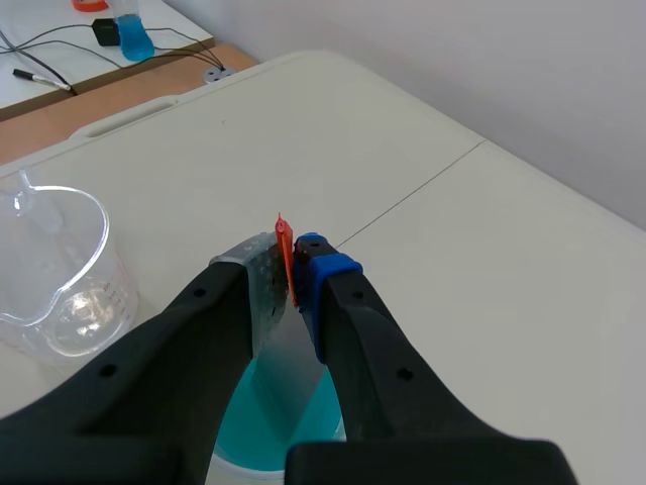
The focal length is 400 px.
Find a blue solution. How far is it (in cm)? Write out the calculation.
Location: (137, 47)
Endpoints: (121, 41), (145, 33)
Size in pixels = √((145 - 121)² + (41 - 33)²) = 25 px
Physical size ≈ 5.5 cm
Depth = focal length × physical size / size in pixels = 400 × 5.5 / 25 = 88.0 cm
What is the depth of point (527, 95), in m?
0.497
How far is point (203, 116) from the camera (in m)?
0.417
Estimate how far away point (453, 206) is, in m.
0.358
